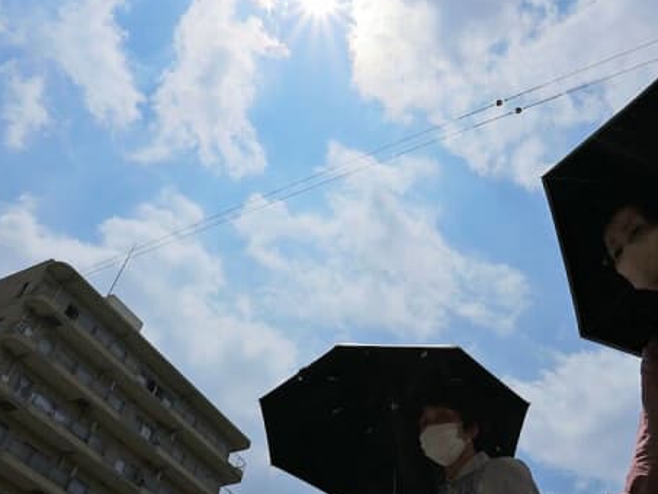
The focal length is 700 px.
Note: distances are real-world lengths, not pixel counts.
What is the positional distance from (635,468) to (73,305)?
3507 centimetres

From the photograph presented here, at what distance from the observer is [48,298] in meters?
33.3

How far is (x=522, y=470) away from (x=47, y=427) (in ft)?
97.0

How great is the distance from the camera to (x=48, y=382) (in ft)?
105

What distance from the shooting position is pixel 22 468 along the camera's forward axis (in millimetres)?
28331

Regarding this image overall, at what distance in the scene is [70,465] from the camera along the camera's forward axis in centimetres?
3145

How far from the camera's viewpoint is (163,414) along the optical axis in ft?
119

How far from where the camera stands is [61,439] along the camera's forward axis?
100ft

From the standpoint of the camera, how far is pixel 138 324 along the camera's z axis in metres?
39.7

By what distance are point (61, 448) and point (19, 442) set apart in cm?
186

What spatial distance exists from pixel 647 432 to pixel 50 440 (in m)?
31.5

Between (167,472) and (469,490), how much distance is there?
113ft

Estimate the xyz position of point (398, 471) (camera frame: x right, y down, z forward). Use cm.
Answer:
(52, 164, 504)

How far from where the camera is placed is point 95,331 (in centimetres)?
3553

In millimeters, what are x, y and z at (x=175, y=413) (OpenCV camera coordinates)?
(-7715, 8562, 37045)

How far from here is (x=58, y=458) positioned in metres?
31.1

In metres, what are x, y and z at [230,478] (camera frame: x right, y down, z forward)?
(-5.41, 13.06, 40.06)
